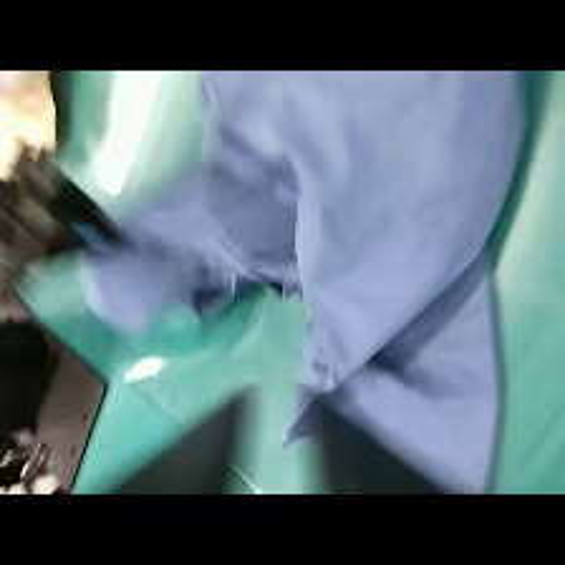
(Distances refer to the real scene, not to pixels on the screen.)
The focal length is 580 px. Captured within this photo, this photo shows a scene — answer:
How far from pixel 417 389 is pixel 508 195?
149 millimetres

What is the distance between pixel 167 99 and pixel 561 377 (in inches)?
16.69

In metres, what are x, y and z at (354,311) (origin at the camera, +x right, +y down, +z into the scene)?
(0.078, -0.002, 0.415)

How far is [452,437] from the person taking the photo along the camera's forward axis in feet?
1.363

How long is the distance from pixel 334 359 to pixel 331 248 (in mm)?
85

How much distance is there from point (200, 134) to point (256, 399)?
25.3 cm

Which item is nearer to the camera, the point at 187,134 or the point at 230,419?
the point at 230,419

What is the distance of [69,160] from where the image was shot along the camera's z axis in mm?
665

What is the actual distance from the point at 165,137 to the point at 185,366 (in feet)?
0.751

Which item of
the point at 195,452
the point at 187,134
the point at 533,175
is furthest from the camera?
the point at 187,134

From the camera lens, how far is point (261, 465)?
0.526 metres

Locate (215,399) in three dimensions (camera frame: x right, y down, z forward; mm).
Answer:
(-28, 82, 553)

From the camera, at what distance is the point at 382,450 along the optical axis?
0.410 feet

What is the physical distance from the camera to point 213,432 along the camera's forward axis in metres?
0.131

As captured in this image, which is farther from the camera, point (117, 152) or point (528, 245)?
point (117, 152)

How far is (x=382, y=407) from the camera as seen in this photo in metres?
0.445

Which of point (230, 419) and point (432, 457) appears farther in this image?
point (432, 457)

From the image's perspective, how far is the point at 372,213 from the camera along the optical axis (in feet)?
1.323

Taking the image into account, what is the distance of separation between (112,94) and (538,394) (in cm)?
50.0

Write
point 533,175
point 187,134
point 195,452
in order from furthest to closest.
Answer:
point 187,134 > point 533,175 > point 195,452

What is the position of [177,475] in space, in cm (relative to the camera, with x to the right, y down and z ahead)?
(-1.3, 3.1, 11.0)

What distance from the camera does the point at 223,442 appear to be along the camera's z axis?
0.126 metres

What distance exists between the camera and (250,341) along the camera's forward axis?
0.521m
